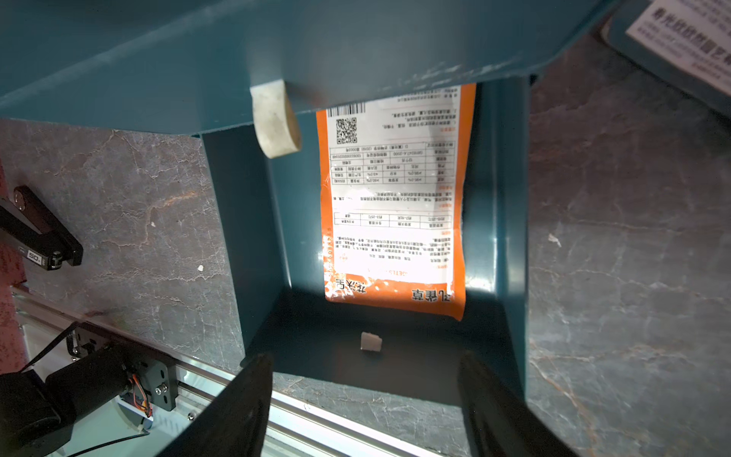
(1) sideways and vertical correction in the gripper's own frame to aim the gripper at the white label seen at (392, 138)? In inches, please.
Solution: 0.8 in to the right, 2.2 in up
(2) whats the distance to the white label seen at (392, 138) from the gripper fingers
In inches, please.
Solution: ~5.7 in
